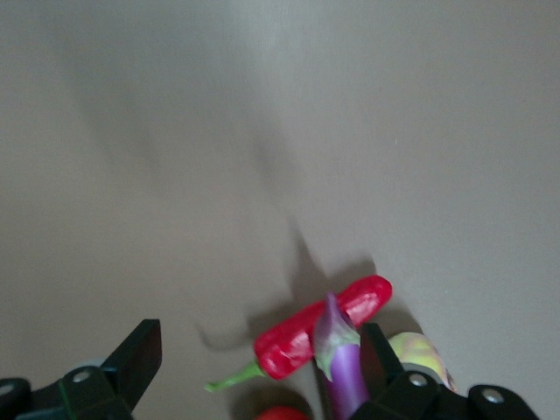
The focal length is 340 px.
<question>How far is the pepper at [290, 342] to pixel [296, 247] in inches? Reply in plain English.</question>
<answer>distance from the pepper at [290, 342] to pixel [296, 247] is roughly 3.3 inches</answer>
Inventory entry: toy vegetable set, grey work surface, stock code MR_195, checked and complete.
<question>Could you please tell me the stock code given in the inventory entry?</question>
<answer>MR_195</answer>
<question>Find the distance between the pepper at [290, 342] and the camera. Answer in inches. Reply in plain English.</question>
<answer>The z-distance from the camera to the pepper at [290, 342] is 11.1 inches.</answer>
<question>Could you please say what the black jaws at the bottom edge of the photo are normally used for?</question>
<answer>They are used for grasping and holding objects.</answer>
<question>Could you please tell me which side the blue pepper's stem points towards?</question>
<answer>The pepper is red; stem points left.</answer>
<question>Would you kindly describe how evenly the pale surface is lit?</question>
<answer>It is unevenly lit, with soft shadows and a dim, greyish tone.</answer>
